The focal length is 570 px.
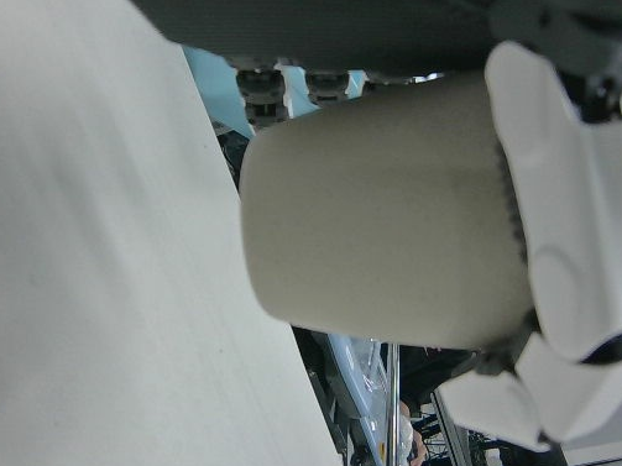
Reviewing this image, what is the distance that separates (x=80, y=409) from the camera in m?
0.19

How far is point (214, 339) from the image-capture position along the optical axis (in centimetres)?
29.2

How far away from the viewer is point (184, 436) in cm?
24.2

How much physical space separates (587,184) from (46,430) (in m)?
0.16

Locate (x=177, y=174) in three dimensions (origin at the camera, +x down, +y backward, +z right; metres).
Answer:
(-0.031, -0.301, -0.070)

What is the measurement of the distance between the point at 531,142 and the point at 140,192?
0.21m

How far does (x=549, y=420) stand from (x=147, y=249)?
0.20 m

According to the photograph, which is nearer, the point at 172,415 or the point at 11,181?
the point at 11,181

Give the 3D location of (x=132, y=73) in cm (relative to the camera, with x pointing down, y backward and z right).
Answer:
(-7.8, -28.0, -8.7)

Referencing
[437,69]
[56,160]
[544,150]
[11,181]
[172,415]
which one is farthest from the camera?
[172,415]

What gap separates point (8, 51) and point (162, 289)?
0.371ft

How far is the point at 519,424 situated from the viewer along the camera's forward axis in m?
0.10

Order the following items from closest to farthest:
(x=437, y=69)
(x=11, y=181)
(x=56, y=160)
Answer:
(x=437, y=69) → (x=11, y=181) → (x=56, y=160)

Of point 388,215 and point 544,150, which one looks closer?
point 544,150

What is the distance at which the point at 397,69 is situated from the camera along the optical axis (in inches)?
3.73

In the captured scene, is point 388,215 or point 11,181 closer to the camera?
point 388,215

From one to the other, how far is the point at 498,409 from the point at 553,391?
0.02 m

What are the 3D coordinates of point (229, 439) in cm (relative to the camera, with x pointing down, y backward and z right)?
(10.0, -28.1, -3.9)

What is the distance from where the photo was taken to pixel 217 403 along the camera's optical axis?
0.911 feet

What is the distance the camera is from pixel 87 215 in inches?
8.52

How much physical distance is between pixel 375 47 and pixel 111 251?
168mm

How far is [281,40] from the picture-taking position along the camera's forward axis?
0.284ft

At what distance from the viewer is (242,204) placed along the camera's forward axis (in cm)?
11.9
